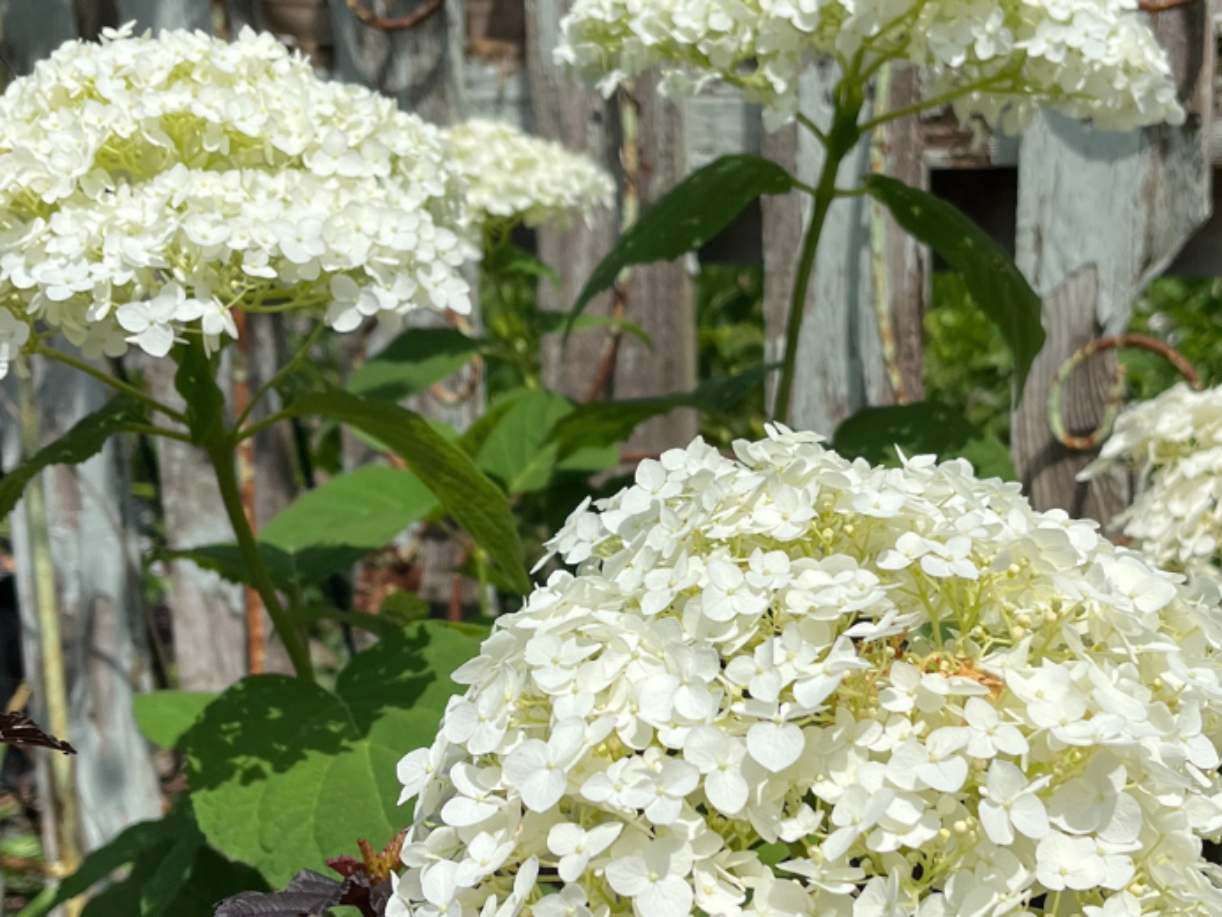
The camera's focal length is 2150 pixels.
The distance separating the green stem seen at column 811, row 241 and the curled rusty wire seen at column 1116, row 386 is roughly 23 centimeters.
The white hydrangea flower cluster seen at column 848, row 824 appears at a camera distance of 53 centimeters.
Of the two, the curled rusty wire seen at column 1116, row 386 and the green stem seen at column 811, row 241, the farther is the curled rusty wire.
